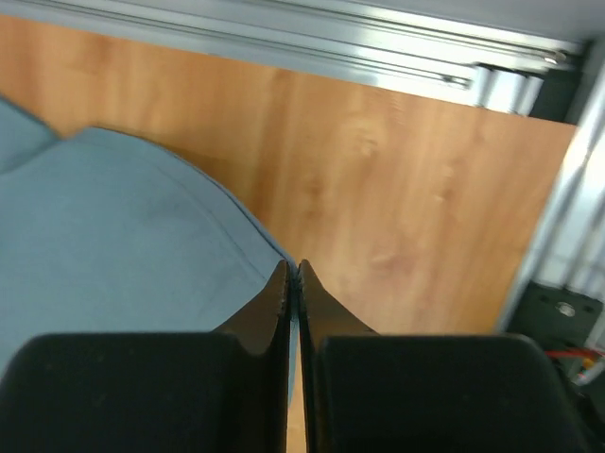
Operator: How much distance separates the camera from the point at column 604, row 169 (centimetres)? Spell it out.
Robot: thirty-one centimetres
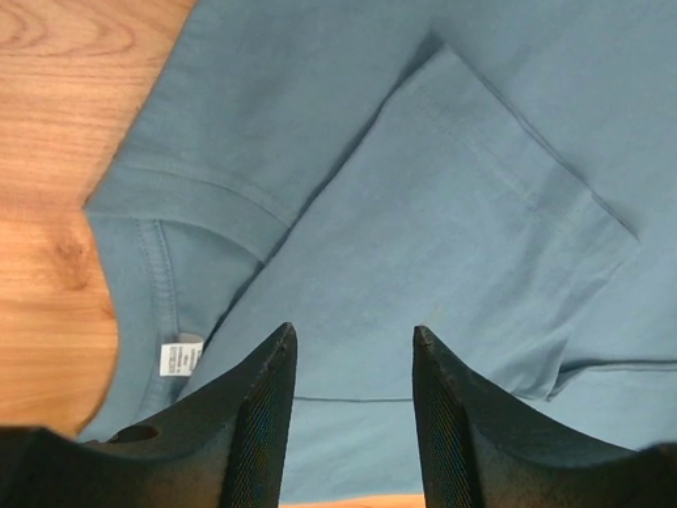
Operator: How much distance separates the camera from the point at column 22, row 219 (centimetres)? Spell it out.
Robot: twenty-two centimetres
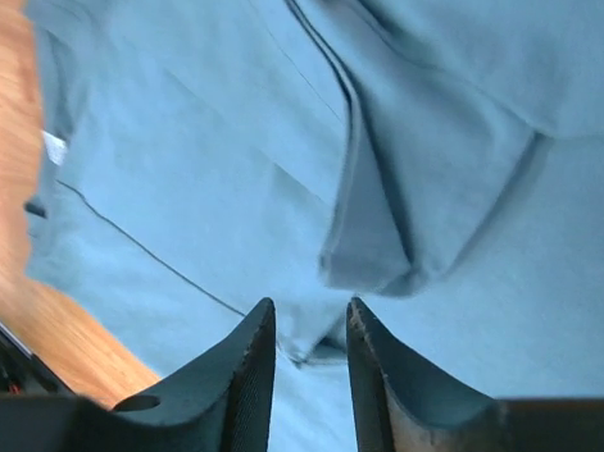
Operator: How much distance separates the camera from the point at column 140, row 409 (centimetres)? Spell it out.
Robot: seven centimetres
